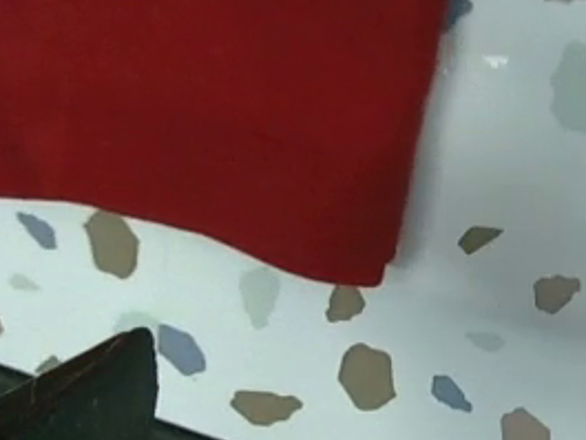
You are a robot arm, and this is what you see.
<question>How far into the scene is the spot at column 410, row 158, counting from the camera? Give it in millimetres.</question>
<answer>182mm.</answer>
<question>How far into the scene is the spot at column 111, row 69, counting from the camera? Give it in millimetres.</question>
<answer>197mm.</answer>
<question>How far into the scene is the spot at column 100, row 359, counting from the camera? Give it in millimetres.</question>
<answer>130mm.</answer>
<question>How far into the scene is the spot at column 419, row 173, counting from the camera? Give it in millimetres.</question>
<answer>184mm.</answer>
<question>How far into the scene is the spot at column 262, row 89, counting from the camera? Give it in millimetres.</question>
<answer>187mm.</answer>
<question>How far into the scene is the spot at column 34, row 76, counting from the camera? Give it in millimetres.</question>
<answer>204mm.</answer>
<question>Checking: how far is the spot at column 346, row 390 from my camera right now? Give it in millimetres.</question>
<answer>215mm.</answer>
<question>Distance from the spot at column 410, row 158 to the spot at column 346, row 390? Give it in millimetres.</question>
<answer>65mm.</answer>
